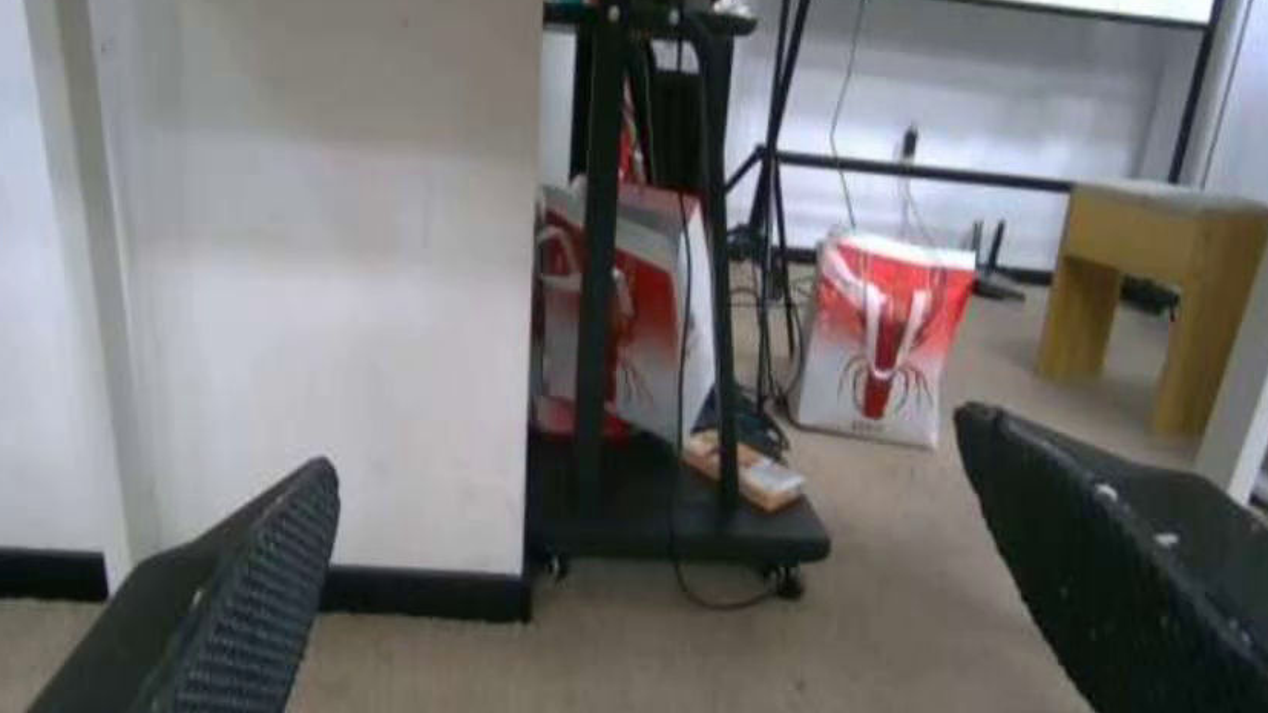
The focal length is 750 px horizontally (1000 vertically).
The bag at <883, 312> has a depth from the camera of 1.45 metres.
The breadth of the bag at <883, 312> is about 0.28 metres.
